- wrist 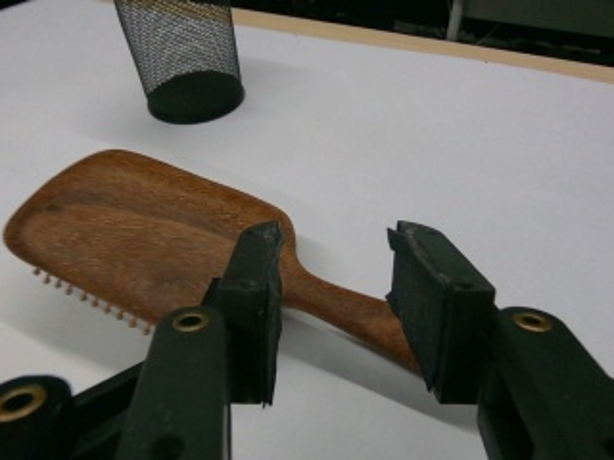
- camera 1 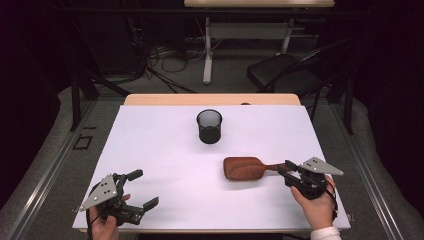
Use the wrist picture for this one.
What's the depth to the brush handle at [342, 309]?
around 17.4 cm
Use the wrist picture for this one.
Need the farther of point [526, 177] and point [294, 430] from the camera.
point [526, 177]
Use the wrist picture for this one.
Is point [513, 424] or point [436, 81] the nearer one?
point [513, 424]
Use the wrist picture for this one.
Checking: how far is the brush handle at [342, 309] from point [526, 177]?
around 17.6 cm
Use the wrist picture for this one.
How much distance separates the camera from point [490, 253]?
around 22.9 cm
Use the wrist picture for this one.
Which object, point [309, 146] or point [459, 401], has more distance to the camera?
point [309, 146]
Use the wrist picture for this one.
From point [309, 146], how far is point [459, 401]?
around 24.5 cm
